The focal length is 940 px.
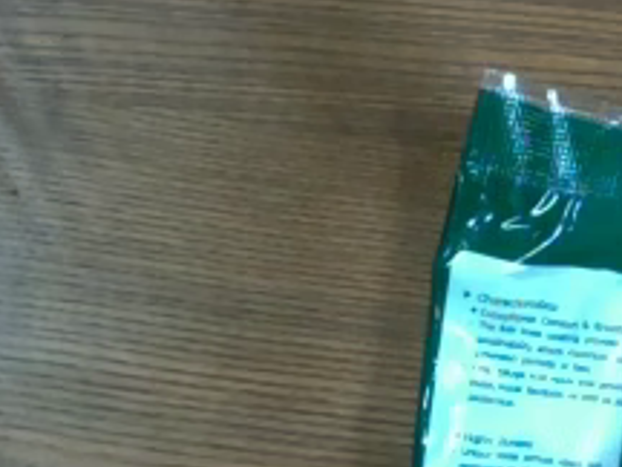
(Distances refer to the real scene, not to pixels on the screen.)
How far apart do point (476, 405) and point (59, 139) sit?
0.125 m

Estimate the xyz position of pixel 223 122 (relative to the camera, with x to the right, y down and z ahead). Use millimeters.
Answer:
(-22, -28, 250)

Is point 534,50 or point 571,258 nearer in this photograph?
point 571,258

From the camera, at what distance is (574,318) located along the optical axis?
0.738 ft

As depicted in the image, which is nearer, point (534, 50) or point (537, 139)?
point (537, 139)

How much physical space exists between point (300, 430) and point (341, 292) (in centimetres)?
3.7

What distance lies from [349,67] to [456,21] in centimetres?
3.1

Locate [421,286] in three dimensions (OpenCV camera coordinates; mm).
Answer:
(30, 14, 244)

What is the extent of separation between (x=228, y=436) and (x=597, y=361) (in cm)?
9.5

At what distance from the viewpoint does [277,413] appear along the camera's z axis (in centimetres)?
24.1

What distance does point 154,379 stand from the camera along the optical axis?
24.2cm

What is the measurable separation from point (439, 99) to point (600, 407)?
0.091 metres

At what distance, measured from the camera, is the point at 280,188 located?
0.248 metres

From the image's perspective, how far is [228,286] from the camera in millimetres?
245

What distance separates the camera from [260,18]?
0.254 m

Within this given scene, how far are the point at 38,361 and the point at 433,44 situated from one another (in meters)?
0.130

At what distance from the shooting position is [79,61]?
0.830ft

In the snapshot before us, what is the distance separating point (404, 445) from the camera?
23.9 cm

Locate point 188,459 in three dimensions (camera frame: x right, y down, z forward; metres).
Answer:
(-0.030, 0.058, 0.240)

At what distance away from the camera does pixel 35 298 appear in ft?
0.805
